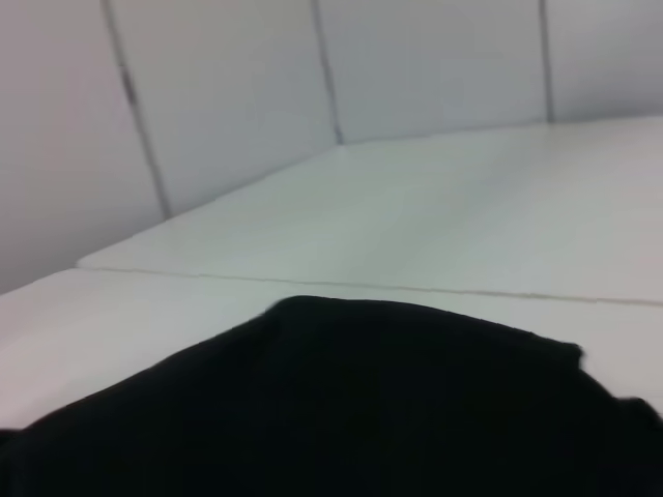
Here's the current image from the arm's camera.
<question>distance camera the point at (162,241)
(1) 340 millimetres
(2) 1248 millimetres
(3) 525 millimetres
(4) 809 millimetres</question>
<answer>(4)</answer>
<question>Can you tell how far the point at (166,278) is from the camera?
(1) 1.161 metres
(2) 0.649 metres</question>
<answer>(2)</answer>
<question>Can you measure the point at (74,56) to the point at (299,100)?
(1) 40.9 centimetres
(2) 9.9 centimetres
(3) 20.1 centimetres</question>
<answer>(1)</answer>
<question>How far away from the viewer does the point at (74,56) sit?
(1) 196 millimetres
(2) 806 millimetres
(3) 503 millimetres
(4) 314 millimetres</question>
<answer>(2)</answer>
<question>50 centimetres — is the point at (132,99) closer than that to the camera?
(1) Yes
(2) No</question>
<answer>(2)</answer>
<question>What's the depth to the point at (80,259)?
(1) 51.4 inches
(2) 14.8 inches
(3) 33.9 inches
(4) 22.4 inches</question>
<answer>(3)</answer>
